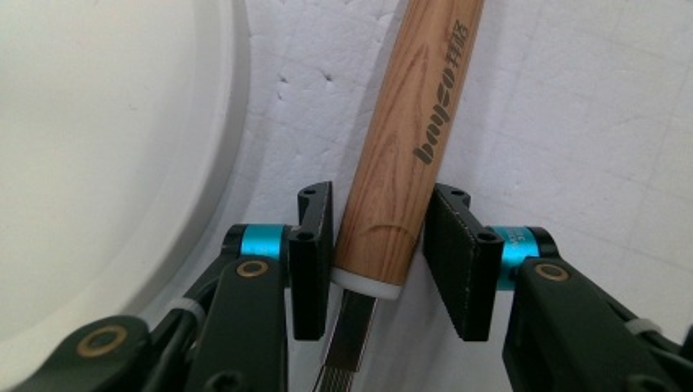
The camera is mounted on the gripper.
Prompt: what depth is the spot at (35, 356) at
I need it in meters.
Response: Close to 0.101 metres.

Prompt: Give an estimate of the distance between the spot at (473, 147) and the spot at (371, 213). I need it in meters.
Response: It's about 0.045 metres.

Prompt: the depth at the spot at (473, 147), in meters?
Response: The camera is 0.110 metres from the spot at (473, 147).

Prompt: Estimate the real-world distance between the spot at (525, 98) and the spot at (35, 356). I need it in meters.
Response: 0.164 metres

Prompt: Depth-wise, the spot at (371, 213) or the spot at (229, 222): which comes first?
Response: The spot at (371, 213) is closer.

Prompt: Estimate how far from the lens the spot at (525, 98) is. I need it in meters.
Response: Depth: 0.111 metres.

Prompt: What distance is there between the spot at (229, 222) and the spot at (530, 124), in meters?
Response: Roughly 0.099 metres.

